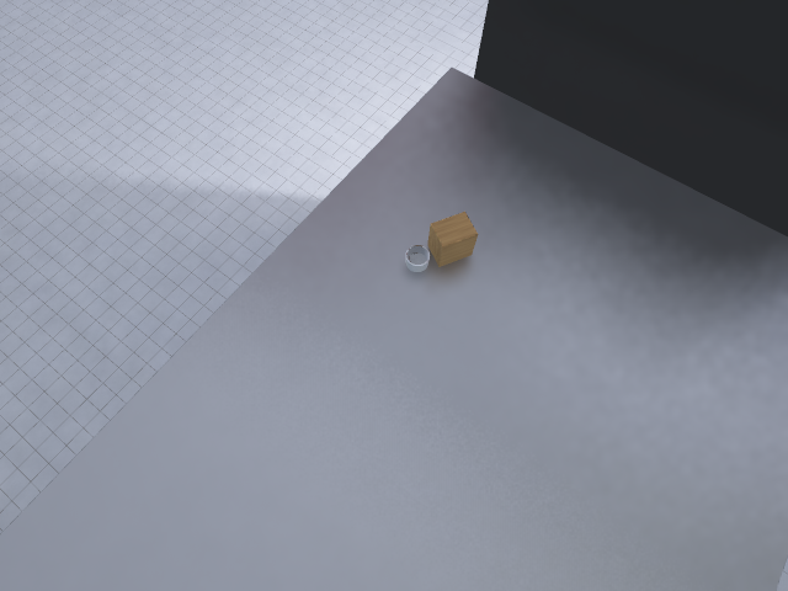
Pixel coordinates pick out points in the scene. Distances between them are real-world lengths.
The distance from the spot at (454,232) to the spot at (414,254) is 79 millimeters.
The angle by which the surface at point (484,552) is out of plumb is 90 deg.
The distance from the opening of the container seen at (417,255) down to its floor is 18 millimeters.
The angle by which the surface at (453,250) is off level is 90 deg.
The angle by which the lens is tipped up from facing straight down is 24 deg.
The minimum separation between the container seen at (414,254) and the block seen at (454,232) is 9 millimeters.
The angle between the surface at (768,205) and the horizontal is 90 deg.
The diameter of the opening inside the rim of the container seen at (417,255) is 31 millimeters.
